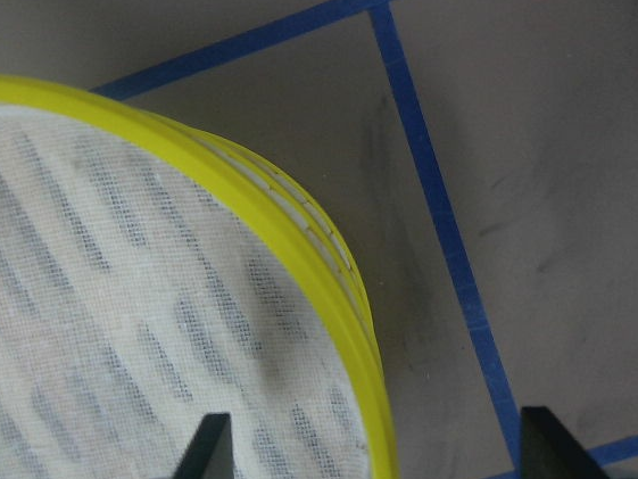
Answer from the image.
How far away from the viewer does the surface at column 635, row 186 sit in cm? Number only. -> 23
In this picture, how far from the camera is the surface at column 539, row 92 in cm? Number only. -> 23
Distance between the surface at column 494, row 241 and the surface at column 571, row 270 please
(in cm) Number only. -> 4
How far back from the lens is the surface at column 494, row 241 in cm? Number only. -> 24
Which one is closer up, the surface at column 142, row 412 or the surface at column 571, row 270? -> surface at column 142, row 412
